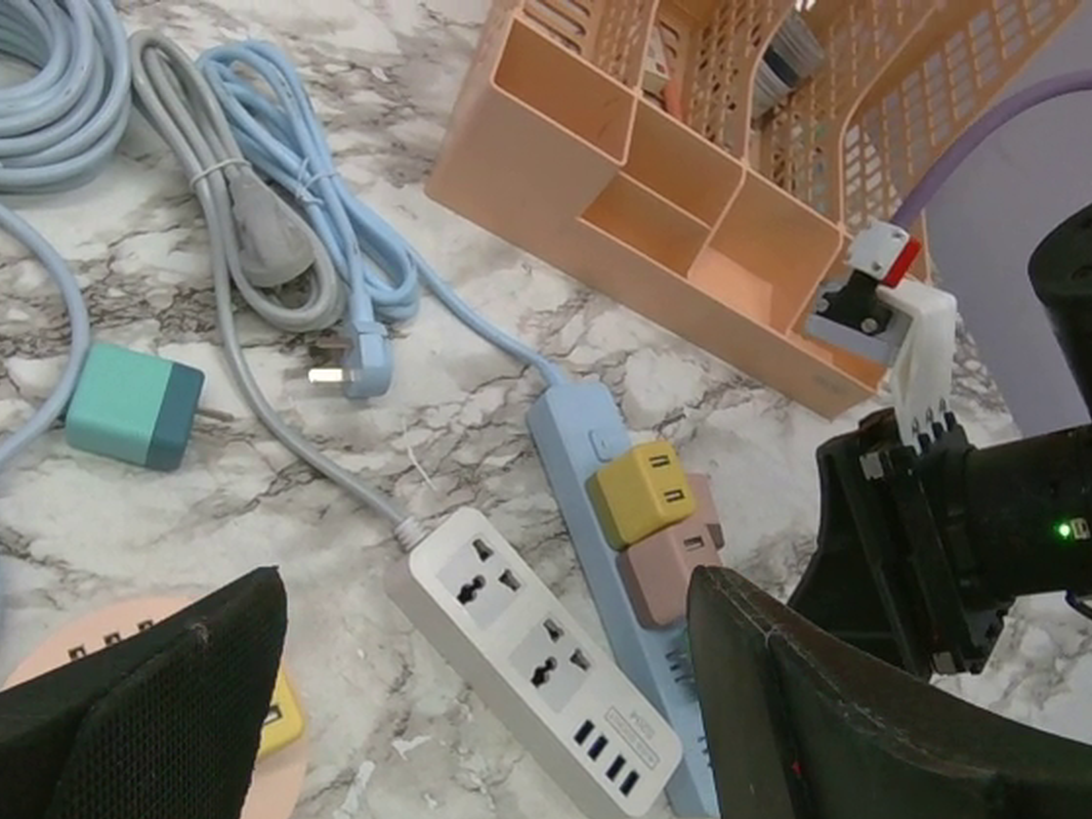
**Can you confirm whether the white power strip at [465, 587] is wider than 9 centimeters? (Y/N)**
N

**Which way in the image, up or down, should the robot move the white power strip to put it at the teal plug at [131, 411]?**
up

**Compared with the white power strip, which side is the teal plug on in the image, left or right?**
left

